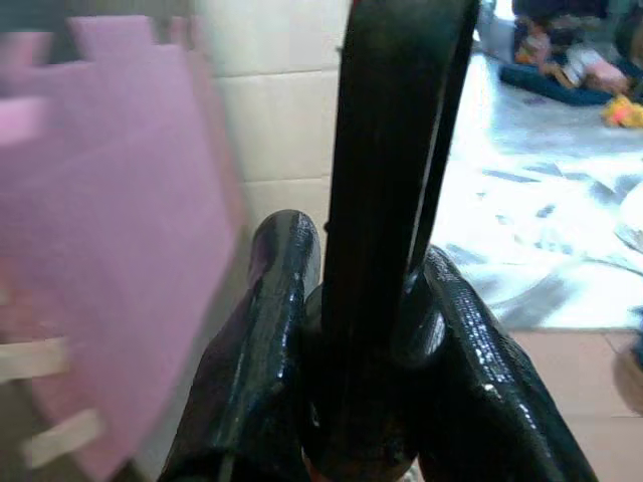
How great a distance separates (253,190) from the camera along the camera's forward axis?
978 millimetres

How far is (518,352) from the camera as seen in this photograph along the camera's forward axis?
0.199ft

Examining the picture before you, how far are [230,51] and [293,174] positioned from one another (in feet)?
0.935

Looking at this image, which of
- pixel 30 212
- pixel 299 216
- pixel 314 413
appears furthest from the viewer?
pixel 30 212

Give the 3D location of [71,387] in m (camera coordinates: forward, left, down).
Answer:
(0.383, 0.237, 0.136)

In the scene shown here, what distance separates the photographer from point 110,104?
41.5 cm

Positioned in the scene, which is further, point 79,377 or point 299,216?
point 79,377

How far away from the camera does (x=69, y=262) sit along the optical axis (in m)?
0.356

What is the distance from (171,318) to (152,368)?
0.066 metres

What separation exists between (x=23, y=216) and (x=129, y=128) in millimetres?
169

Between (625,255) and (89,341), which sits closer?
(89,341)

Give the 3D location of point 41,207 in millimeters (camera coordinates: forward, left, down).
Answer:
(328, 228, -28)

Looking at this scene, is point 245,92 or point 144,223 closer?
point 144,223

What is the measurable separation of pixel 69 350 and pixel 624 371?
1.184m

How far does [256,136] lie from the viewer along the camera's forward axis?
0.904 metres

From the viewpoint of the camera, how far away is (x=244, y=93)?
0.859 m

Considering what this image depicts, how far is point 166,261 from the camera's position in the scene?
50.5 cm

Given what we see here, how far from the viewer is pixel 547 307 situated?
121.1 cm

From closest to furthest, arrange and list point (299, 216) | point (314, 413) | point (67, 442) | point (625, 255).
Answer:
point (314, 413) < point (299, 216) < point (67, 442) < point (625, 255)

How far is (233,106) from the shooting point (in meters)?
0.875

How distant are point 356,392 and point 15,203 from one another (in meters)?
0.345

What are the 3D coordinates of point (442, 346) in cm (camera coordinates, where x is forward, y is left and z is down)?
(6.1, -1.8, 1.6)

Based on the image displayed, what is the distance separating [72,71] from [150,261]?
0.207 metres
